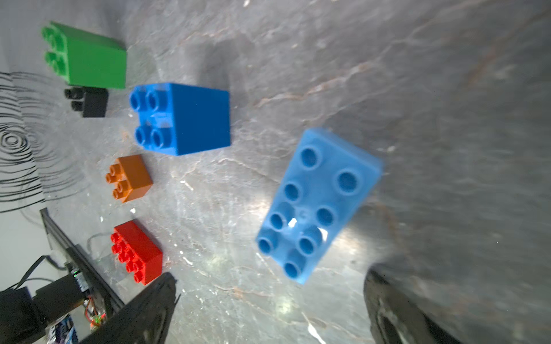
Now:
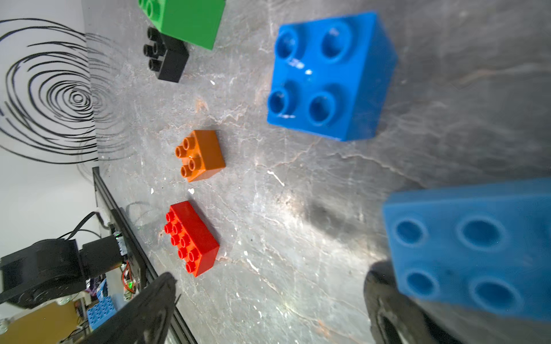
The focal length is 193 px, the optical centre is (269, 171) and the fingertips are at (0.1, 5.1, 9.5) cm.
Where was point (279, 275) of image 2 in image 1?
[205, 262]
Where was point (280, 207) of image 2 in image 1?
[194, 208]
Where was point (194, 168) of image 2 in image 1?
[121, 190]
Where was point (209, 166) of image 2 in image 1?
[136, 186]
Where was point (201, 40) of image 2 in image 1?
[111, 84]
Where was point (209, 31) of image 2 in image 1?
[117, 77]
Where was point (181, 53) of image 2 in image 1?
[99, 93]
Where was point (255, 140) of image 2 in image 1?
[168, 158]
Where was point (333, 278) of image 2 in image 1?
[234, 251]
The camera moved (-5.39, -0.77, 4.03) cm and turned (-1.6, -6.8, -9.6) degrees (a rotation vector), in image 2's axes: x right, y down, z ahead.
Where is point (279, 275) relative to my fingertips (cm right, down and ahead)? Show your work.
Same point in image 1: (205, 262)
Lens distortion: small
Without the rotation = (205, 262) rotated by (1.6, 6.8, 9.6) degrees = (217, 243)
Disparity in x = 217 - 279 = -62 px
Pixels from centre = 217 - 269 = -52 px
Depth = (focal length * move right - pixels from centre * move ahead) / disparity = (193 * (-5.39) - (-52) * 4.03) / (-62) = (-1040.27 - (-209.56)) / (-62) = -830.71 / (-62) = 13.4 cm
Right of the camera ≈ 0.7 cm
Down from the camera ≈ 6.8 cm
From the fingertips = (right, down, depth) - fingertips = (0.7, 6.8, 13.4) - (0.1, 5.1, 9.5) = (0.6, 1.7, 3.9) cm
If I closed now, would that point be between the fingertips? no
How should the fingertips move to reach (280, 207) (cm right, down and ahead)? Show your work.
Same point in image 1: (194, 208)
Lens distortion: small
Without the rotation = (194, 208) rotated by (1.6, 6.8, 9.6) degrees = (215, 191)
Disparity in x = 215 - 280 = -65 px
Pixels from centre = 215 - 269 = -54 px
Depth = (focal length * move right - pixels from centre * move ahead) / disparity = (193 * (-5.39) - (-54) * 4.03) / (-65) = (-1040.27 - (-217.62)) / (-65) = -822.65 / (-65) = 12.7 cm
Right of the camera ≈ 0.7 cm
Down from the camera ≈ 2.2 cm
From the fingertips = (right, down, depth) - fingertips = (0.7, 2.2, 12.7) - (0.1, 5.1, 9.5) = (0.6, -2.9, 3.2) cm
If I closed now, would that point be between the fingertips? no
